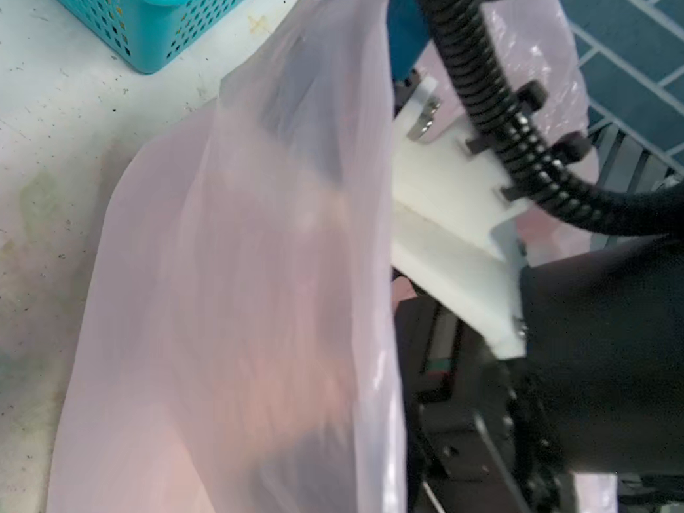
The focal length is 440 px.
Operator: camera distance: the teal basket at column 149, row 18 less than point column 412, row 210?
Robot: No.
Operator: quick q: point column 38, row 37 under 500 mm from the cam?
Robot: Yes.
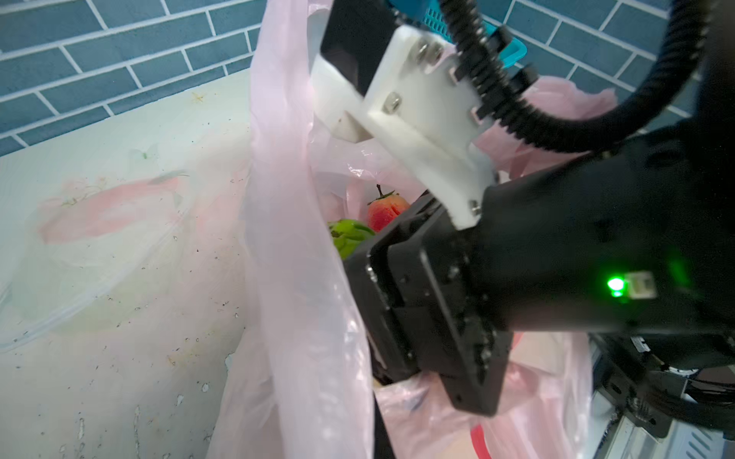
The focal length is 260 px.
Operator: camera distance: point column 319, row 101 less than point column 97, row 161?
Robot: Yes.
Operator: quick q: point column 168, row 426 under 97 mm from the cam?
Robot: No.
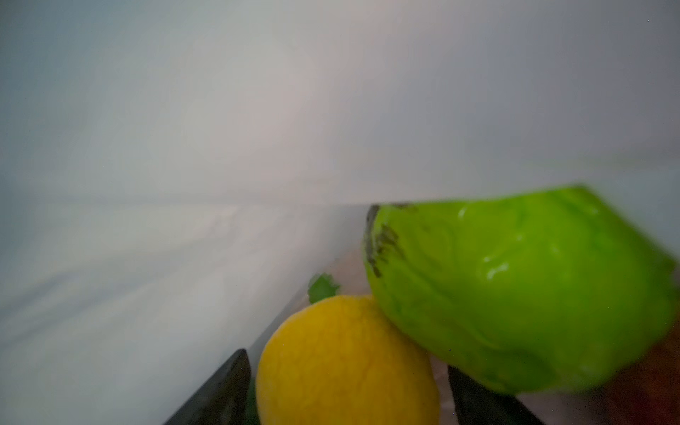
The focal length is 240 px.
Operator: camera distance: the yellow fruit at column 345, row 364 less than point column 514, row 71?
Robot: Yes.
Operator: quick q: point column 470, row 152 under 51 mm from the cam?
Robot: No.
